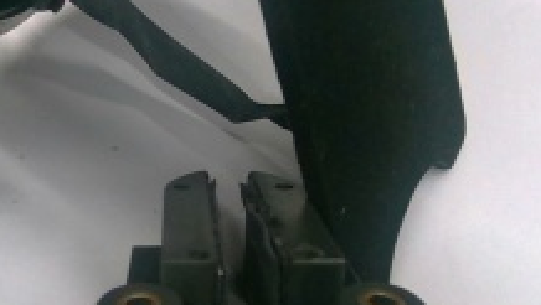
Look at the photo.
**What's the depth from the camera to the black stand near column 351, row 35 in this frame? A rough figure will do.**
It's roughly 0.09 metres from the lens.

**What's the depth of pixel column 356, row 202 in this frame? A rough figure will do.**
It's roughly 0.10 metres from the lens.

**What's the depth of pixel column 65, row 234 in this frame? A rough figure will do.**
It's roughly 0.12 metres from the lens.

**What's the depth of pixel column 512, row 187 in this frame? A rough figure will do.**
It's roughly 0.15 metres from the lens.

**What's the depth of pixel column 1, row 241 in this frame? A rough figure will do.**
It's roughly 0.11 metres from the lens.

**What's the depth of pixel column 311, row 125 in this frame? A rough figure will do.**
It's roughly 0.09 metres from the lens.

